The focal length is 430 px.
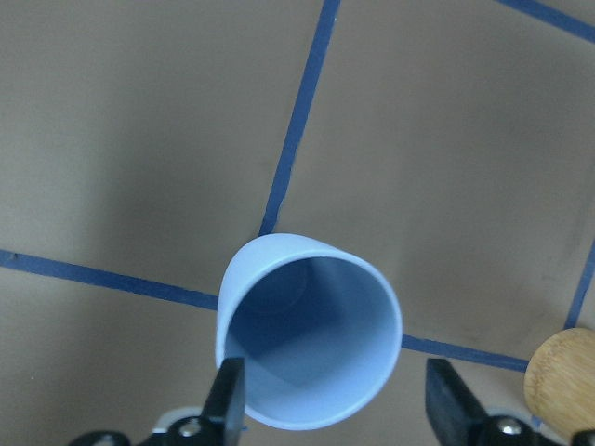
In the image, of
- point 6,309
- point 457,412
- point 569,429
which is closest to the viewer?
point 457,412

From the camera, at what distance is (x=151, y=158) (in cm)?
25.7

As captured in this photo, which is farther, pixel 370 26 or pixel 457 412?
pixel 370 26

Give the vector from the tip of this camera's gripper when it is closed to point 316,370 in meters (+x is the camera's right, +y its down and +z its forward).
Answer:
(-0.004, 0.017, 0.061)

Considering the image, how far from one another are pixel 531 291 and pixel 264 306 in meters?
0.20

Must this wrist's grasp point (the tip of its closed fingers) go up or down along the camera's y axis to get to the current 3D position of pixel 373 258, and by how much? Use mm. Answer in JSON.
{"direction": "up", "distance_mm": 34}

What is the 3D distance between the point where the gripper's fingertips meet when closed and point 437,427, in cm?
3.9

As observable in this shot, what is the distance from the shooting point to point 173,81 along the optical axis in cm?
25.3

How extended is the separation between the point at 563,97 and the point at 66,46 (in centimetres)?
32.0

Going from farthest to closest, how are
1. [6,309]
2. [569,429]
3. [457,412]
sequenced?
1. [569,429]
2. [6,309]
3. [457,412]

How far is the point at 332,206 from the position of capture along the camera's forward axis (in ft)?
0.93

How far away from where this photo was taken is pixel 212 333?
280 mm

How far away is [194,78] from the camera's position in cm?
25.5

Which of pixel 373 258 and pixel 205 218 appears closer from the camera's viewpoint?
pixel 205 218

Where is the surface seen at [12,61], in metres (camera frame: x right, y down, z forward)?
(-0.159, -0.090, 0.237)

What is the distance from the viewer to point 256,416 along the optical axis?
17.8 centimetres

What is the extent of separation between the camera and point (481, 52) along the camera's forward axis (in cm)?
28.4

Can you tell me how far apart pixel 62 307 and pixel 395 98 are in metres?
0.24

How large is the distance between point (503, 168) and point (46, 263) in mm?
301

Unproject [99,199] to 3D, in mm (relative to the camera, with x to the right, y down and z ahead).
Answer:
(-119, -15, 256)

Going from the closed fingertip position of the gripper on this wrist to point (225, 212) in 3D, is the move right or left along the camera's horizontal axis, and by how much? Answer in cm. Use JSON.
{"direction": "left", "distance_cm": 5.9}

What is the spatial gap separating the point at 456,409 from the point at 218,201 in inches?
7.35

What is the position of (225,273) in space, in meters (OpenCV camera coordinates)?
(-0.047, 0.031, 0.270)

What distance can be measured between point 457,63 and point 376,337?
191 millimetres

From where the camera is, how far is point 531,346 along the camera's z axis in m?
0.33

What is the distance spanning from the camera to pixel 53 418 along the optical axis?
27.0cm

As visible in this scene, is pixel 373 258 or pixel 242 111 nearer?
pixel 242 111
